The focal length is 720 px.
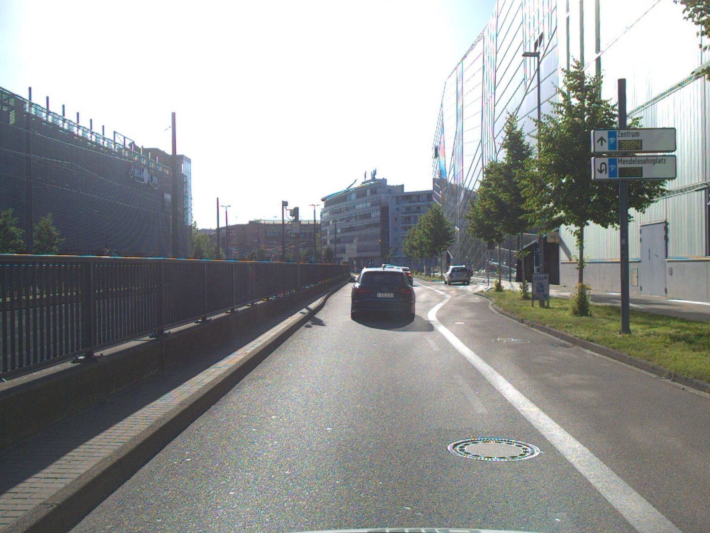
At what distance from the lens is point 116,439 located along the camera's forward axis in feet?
18.9

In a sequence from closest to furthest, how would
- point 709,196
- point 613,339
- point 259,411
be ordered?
point 259,411
point 613,339
point 709,196

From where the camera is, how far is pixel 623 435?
6.34 meters

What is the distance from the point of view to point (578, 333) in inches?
589

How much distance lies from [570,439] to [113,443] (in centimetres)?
384

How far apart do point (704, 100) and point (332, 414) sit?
68.5 feet

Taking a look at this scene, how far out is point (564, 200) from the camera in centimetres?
1961

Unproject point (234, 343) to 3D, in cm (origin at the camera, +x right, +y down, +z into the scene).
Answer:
(-214, 129, 1278)

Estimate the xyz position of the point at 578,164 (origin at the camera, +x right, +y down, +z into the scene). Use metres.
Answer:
(6.05, -2.64, 19.17)

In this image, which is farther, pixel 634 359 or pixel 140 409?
pixel 634 359

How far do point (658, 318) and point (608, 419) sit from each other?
462 inches

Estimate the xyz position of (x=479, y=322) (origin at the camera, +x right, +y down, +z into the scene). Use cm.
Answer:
(339, 146, 1940)

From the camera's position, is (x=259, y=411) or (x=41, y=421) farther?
(x=259, y=411)

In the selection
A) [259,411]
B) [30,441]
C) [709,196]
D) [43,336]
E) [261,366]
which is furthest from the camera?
[709,196]

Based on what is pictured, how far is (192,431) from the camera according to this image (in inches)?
262

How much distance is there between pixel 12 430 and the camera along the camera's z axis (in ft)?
17.7

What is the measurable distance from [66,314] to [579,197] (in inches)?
637

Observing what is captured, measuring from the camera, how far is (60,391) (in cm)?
622

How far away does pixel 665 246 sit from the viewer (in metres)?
26.7

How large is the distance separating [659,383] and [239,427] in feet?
18.9

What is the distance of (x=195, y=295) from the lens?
38.2 ft

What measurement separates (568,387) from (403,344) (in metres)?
5.31
